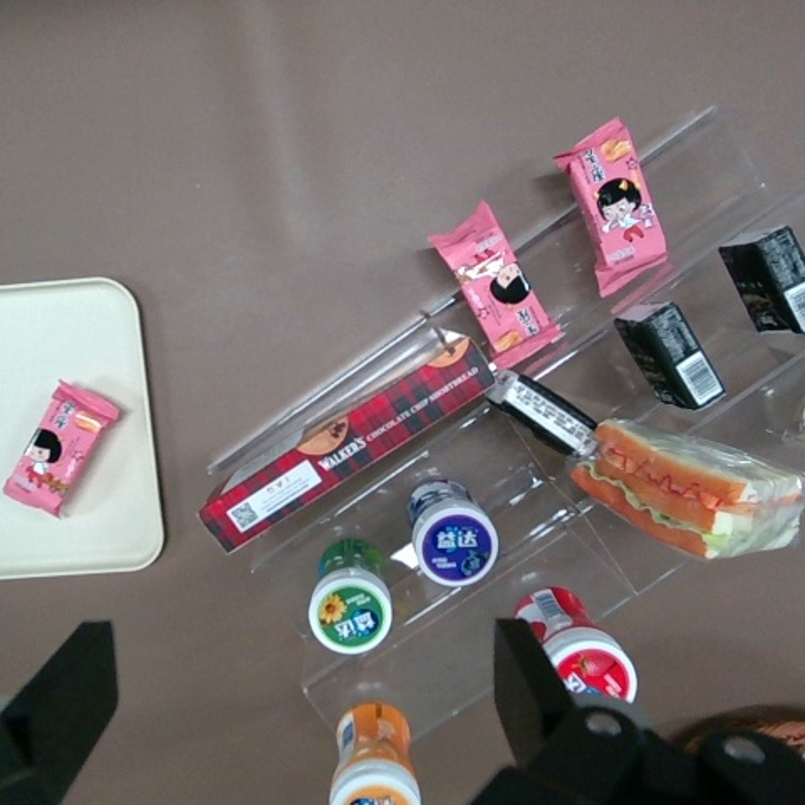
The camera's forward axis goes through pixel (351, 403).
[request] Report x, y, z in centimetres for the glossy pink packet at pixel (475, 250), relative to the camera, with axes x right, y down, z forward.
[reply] (9.6, -11.8, 50.0)
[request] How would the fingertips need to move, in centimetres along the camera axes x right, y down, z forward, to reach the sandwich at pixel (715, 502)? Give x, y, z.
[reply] (19.6, -0.3, 17.4)
